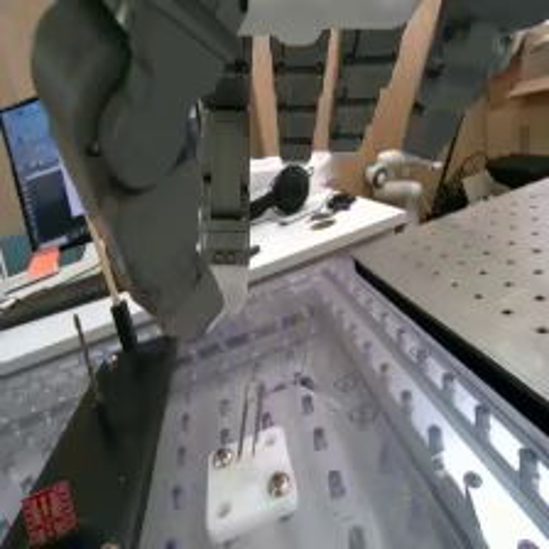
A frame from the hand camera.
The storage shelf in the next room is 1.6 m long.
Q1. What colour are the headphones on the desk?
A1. Black

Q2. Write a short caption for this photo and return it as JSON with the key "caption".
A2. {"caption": "A grey robotic hand above a clear workbench surface in a cluttered workspace"}

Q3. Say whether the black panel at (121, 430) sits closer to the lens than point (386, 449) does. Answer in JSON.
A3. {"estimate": false}

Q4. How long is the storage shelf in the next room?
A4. The storage shelf in the next room is 1.6 m long.

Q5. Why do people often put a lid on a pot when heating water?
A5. A lid keeps the heat in, so the water boils sooner.

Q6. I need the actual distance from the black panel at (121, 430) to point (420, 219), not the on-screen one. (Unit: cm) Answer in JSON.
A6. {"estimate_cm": 288.1}

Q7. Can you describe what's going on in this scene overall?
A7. Grey mechanical fingers reach down from the top of the view over a translucent surface with rows of small marks, where a small piece with screws is resting. Behind it are a desk with a screen and headphones, and a metal surface full of holes sits to the right.

